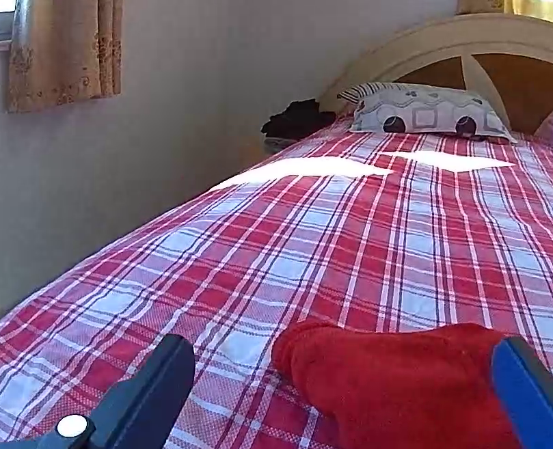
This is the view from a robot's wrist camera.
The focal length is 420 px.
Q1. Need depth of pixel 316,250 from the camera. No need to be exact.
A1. 56 centimeters.

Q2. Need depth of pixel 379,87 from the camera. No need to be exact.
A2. 144 centimeters.

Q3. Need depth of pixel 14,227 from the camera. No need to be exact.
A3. 109 centimeters.

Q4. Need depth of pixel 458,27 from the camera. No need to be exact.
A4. 157 centimeters.

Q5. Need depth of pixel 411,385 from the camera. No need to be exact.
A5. 26 centimeters.

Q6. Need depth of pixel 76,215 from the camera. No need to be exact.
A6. 133 centimeters.

